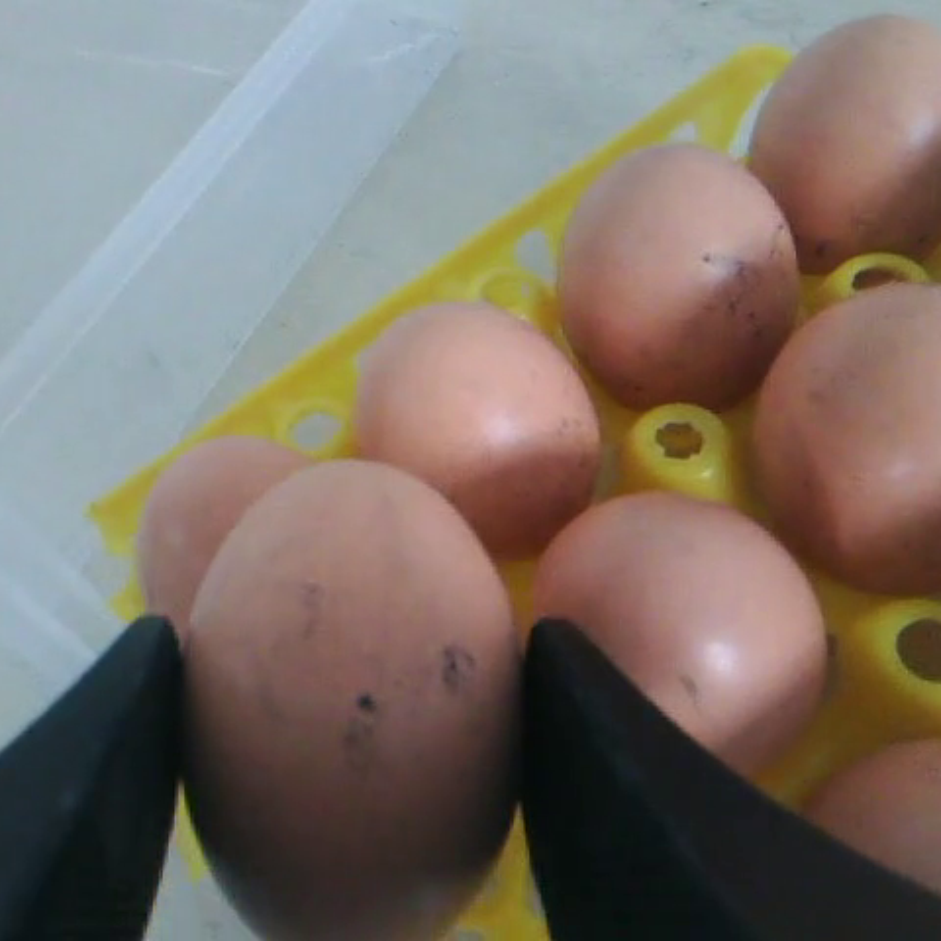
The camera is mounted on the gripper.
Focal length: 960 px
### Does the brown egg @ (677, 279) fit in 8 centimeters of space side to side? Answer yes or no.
yes

